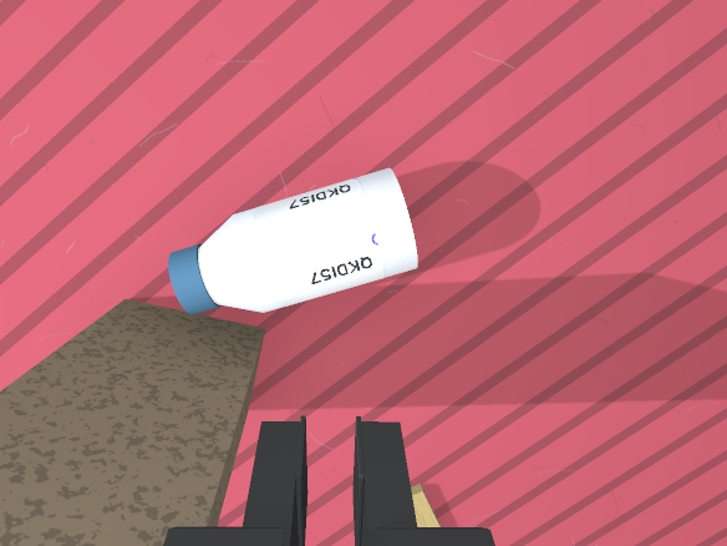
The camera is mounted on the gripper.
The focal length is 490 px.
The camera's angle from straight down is 14 deg.
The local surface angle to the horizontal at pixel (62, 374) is 90 deg.
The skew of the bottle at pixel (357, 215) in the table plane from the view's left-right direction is 15 deg.
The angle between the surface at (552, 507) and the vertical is 90 deg.
